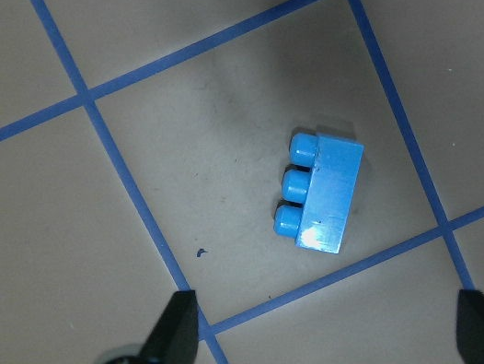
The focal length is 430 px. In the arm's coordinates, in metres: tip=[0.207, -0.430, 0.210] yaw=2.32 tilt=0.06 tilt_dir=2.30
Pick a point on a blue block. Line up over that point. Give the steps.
Blue block: pixel (322, 189)
Spot straight below the gripper: (298, 188)
Gap right in the image ≈ 0.020 m
Gap up in the image ≈ -0.001 m
Image right, in the arm's axes = (cos(yaw), sin(yaw)) = (cos(2.32), sin(2.32)) = (-0.681, 0.732)
Image up, in the arm's axes = (-sin(yaw), cos(yaw)) = (-0.732, -0.681)
Move = gap right * image right + gap up * image up = 0.020 * (-0.681, 0.732) + (-0.001) * (-0.732, -0.681) = (-0.013, 0.015) m
Target = tip + move = (0.207, -0.430) + (-0.013, 0.015) = (0.194, -0.415) m
Length of the move = sqrt((-0.013)^2 + 0.015^2) = 0.01985 m
Lined up before moving (within 0.02 m)? 0.01985 < 0.02, so yes
